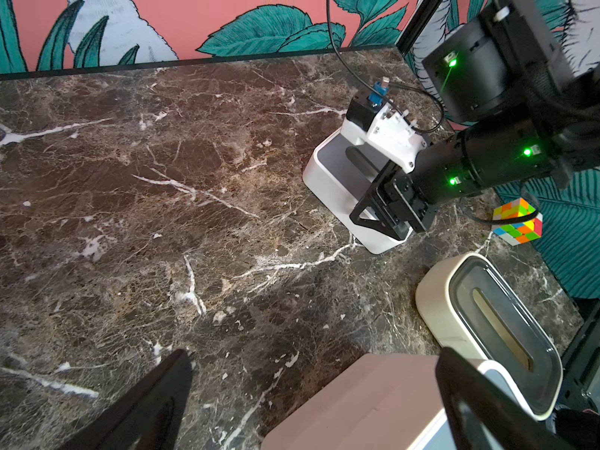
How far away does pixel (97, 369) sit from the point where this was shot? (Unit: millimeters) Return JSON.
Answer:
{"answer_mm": 262}
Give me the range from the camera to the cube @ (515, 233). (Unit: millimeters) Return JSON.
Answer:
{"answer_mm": 467}
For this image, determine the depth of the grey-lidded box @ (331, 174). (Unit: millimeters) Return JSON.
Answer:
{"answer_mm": 354}
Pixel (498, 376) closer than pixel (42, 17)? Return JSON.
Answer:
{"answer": true}
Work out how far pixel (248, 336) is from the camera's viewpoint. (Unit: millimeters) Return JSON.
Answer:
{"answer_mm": 309}
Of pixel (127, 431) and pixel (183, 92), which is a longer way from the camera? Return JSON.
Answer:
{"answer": "pixel (183, 92)"}
